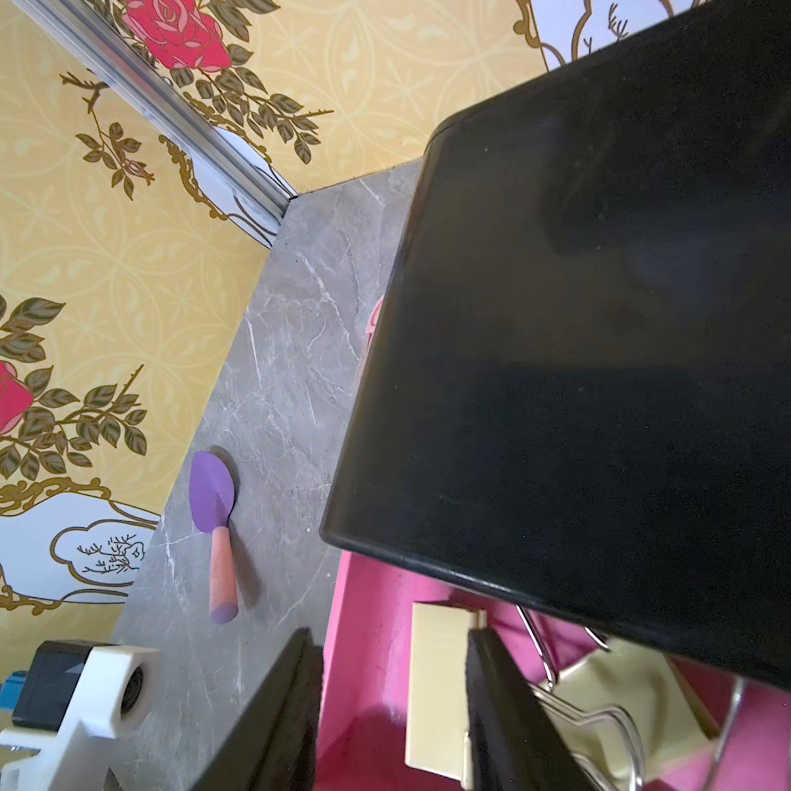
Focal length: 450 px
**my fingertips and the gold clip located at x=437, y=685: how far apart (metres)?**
Approximately 0.086 metres

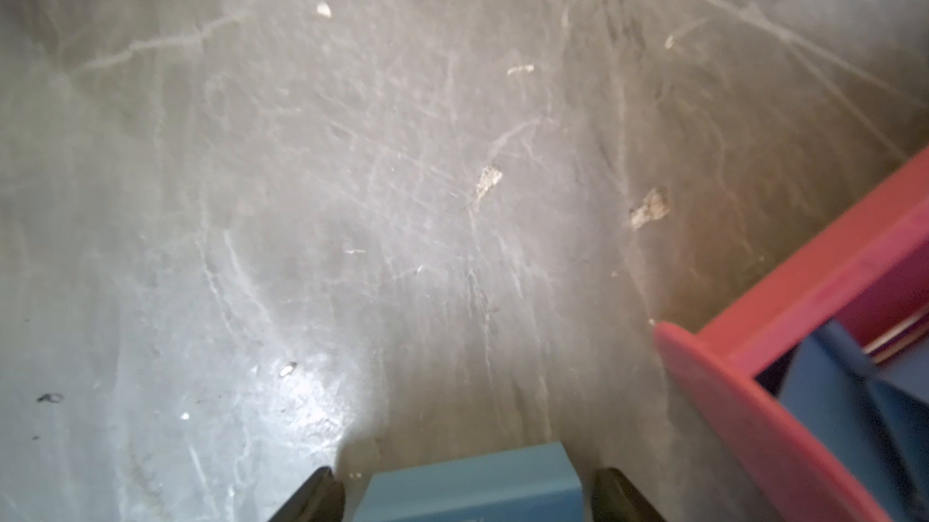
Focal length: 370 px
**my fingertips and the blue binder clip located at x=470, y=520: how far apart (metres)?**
Approximately 0.013 metres

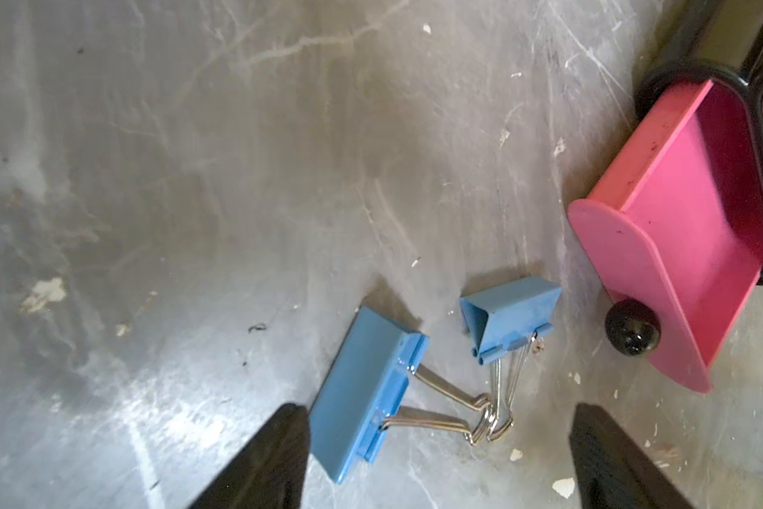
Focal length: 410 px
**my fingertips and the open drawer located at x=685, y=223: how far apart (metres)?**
Approximately 0.276 metres

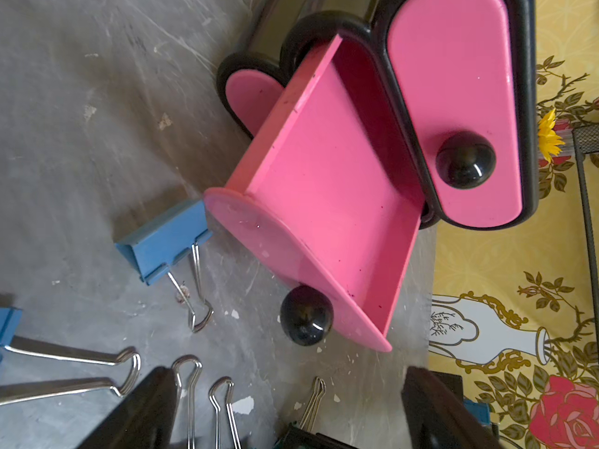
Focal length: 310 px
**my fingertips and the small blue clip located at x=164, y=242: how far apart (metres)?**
Approximately 0.111 metres

